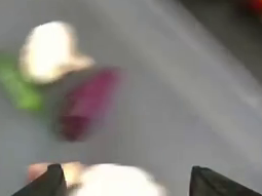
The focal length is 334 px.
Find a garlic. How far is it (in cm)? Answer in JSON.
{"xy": [51, 49], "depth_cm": 21.5}
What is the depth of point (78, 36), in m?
0.227
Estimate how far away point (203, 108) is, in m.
0.227
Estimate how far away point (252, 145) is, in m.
0.215
